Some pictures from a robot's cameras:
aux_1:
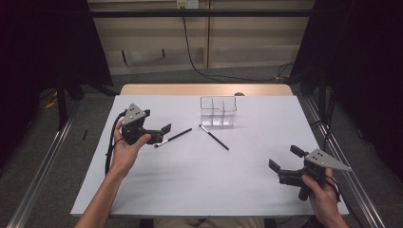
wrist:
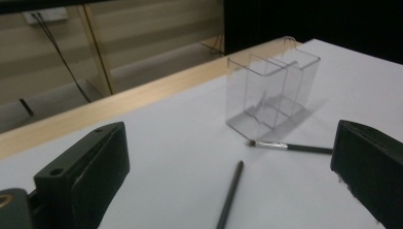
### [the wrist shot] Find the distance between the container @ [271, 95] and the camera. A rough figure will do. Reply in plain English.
The container @ [271, 95] is at a depth of 26 centimetres.

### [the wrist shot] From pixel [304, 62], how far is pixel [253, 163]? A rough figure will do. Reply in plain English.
The distance separating pixel [304, 62] and pixel [253, 163] is roughly 17 centimetres.

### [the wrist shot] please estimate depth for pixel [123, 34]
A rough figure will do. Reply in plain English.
The z-distance from the camera to pixel [123, 34] is 136 centimetres.

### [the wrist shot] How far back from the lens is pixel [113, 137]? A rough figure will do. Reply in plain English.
The camera's distance to pixel [113, 137] comes out to 8 centimetres.

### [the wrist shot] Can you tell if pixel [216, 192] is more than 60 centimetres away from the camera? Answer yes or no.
No.

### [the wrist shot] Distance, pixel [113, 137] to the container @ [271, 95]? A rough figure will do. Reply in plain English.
The distance from pixel [113, 137] to the container @ [271, 95] is 22 centimetres.

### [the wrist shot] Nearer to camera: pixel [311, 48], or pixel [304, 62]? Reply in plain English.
From the camera's viewpoint, the closer of pixel [311, 48] and pixel [304, 62] is pixel [304, 62].

